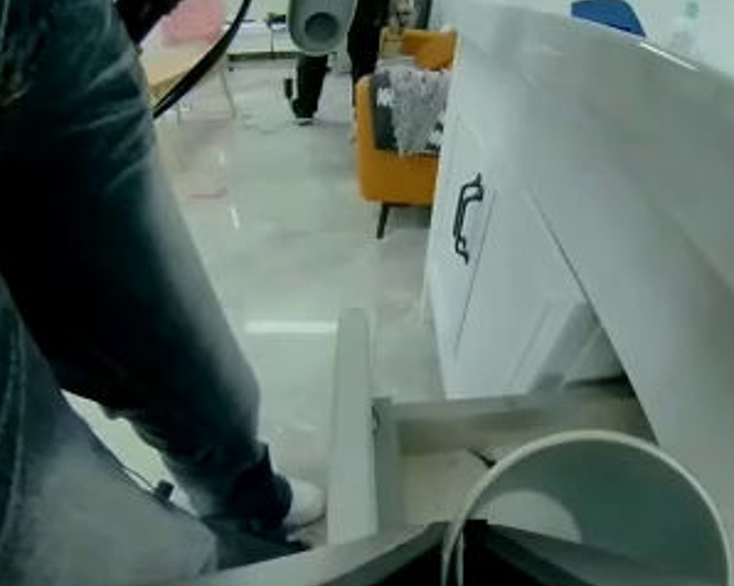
Operator: distance the cup at (589, 498) and the drawer at (353, 414)
(A) 5.3 cm
(B) 10.7 cm
(C) 15.2 cm
(D) 7.5 cm
Robot: (B) 10.7 cm
Operator: distance the spot at (309, 299) and the spot at (294, 144)
(A) 120.8 cm
(B) 222.3 cm
(C) 409.1 cm
Robot: (A) 120.8 cm
Operator: distance the spot at (217, 116) and the spot at (343, 215)
(A) 73.6 cm
(B) 158.5 cm
(C) 736.0 cm
(D) 341.6 cm
Robot: (B) 158.5 cm
Operator: distance the spot at (530, 338) and the spot at (333, 87)
(A) 462.9 cm
(B) 304.4 cm
Robot: (B) 304.4 cm
